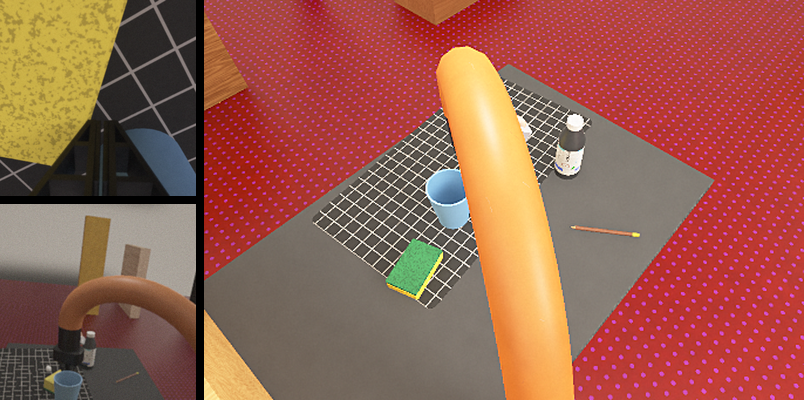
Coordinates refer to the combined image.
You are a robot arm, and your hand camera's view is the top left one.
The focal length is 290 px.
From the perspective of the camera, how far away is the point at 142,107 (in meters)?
0.17

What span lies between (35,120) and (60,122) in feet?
0.04

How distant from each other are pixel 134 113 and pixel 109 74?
3.0 cm

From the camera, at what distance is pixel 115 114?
0.17m

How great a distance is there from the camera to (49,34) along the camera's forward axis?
10.6 centimetres

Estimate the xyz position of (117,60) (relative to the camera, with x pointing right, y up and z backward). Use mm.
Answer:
(10, 20, -153)

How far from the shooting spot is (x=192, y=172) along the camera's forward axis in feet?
0.51

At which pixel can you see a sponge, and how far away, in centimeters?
[22,72], 11.4 centimeters

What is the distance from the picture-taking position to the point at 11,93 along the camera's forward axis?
0.391ft

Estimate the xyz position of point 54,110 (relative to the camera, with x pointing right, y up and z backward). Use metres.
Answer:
(-0.018, -0.005, -0.124)

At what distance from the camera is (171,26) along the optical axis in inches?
5.65

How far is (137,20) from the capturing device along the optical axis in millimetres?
142

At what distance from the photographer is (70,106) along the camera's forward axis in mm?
123
